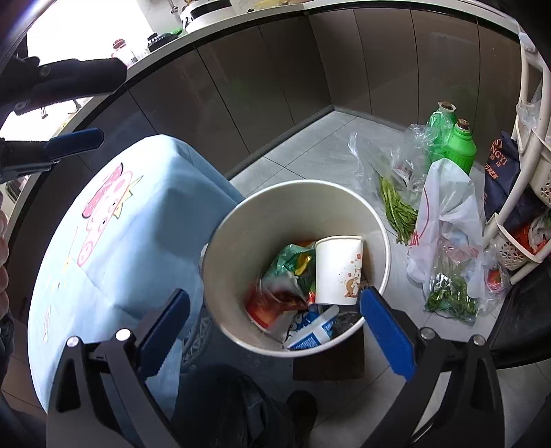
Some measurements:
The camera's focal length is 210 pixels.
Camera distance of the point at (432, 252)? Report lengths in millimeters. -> It's about 498 millimeters away.
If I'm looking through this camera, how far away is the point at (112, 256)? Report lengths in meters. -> Roughly 0.138 meters from the viewpoint.
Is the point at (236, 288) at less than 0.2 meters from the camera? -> nope
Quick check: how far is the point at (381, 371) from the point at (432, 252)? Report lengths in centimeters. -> 37.8 centimeters
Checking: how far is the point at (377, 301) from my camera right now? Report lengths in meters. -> Looks like 0.091 meters.
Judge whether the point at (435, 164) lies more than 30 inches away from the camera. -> nope
